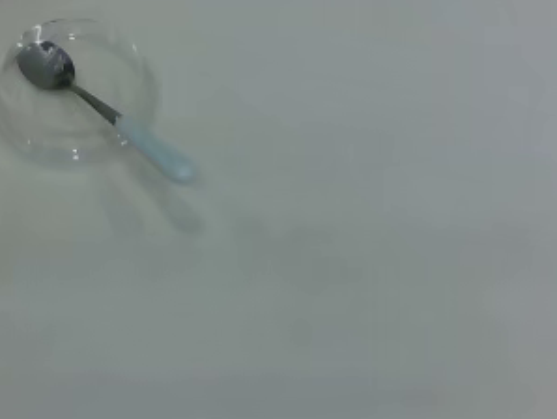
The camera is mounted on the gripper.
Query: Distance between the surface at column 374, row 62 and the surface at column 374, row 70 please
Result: 0.5 centimetres.
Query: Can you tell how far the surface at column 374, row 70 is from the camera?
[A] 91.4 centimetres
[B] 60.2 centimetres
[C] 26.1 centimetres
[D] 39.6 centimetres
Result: B
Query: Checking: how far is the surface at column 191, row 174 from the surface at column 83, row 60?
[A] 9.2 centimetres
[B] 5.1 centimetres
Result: A
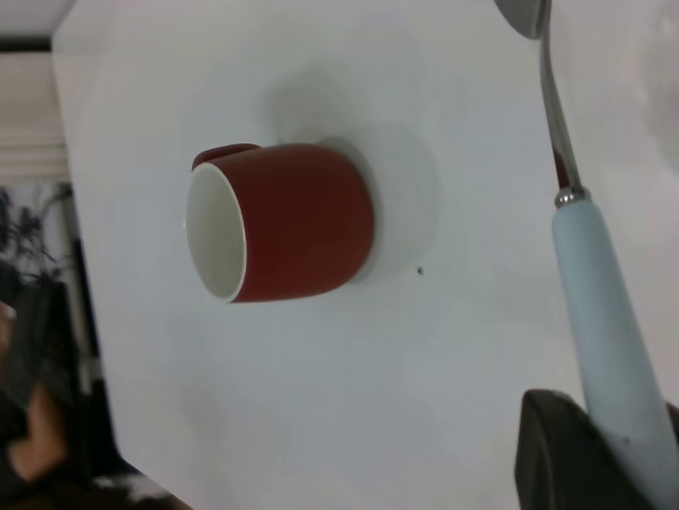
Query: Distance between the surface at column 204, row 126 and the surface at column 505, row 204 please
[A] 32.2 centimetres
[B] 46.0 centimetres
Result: A
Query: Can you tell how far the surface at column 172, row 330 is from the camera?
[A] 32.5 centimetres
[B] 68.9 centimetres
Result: B
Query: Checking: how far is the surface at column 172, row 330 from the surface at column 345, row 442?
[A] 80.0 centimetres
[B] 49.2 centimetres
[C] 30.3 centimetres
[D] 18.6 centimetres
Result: C
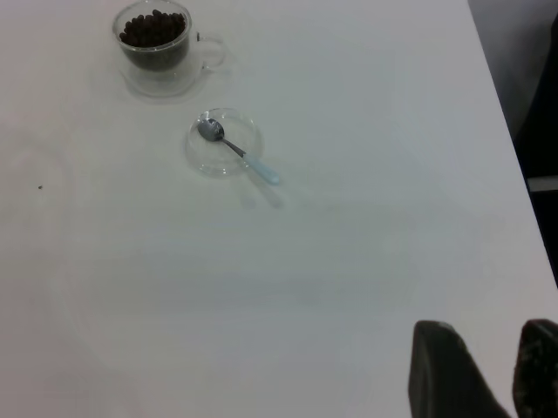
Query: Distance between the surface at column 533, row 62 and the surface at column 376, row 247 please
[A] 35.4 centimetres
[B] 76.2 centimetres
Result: B
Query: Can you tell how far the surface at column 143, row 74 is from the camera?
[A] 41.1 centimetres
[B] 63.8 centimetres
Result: B
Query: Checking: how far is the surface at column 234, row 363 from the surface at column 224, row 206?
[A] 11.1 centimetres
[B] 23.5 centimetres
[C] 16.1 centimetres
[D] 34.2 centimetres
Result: C
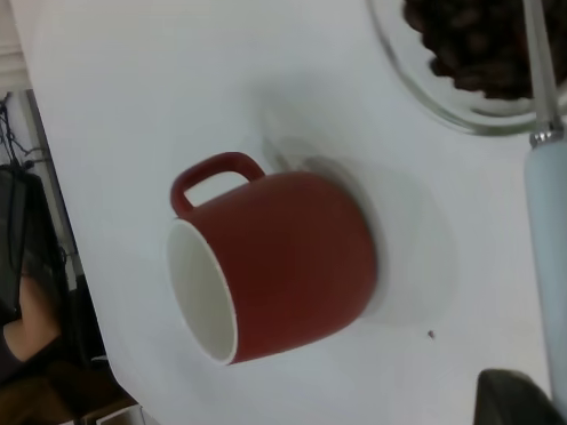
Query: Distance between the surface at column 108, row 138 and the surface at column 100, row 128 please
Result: 1.9 centimetres.
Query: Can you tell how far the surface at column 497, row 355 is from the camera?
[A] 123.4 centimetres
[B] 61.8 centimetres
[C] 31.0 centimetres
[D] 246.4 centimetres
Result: C
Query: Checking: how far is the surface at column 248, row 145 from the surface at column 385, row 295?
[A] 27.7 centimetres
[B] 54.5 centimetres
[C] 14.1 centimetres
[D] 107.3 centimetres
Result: C
